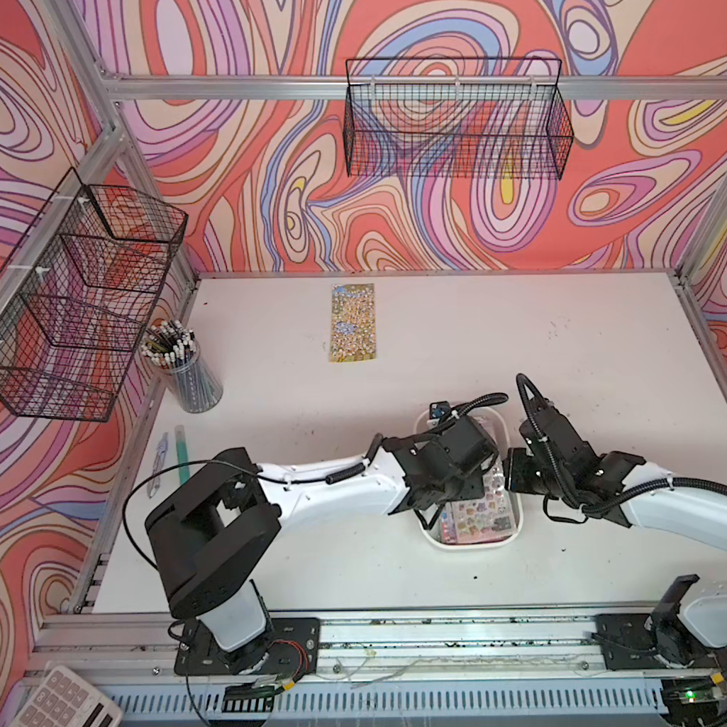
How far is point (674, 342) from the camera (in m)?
1.10
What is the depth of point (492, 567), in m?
0.82
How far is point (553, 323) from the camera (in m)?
1.13
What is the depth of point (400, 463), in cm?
60.4
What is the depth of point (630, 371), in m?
1.06
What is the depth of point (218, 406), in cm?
100.2
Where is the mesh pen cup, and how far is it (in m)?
(202, 391), 0.966 m
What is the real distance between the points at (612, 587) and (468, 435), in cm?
38.8
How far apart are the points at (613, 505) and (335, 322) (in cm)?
69.9
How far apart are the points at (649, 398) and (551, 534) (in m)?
0.34
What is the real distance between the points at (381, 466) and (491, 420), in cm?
38.4
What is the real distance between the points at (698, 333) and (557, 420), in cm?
64.9
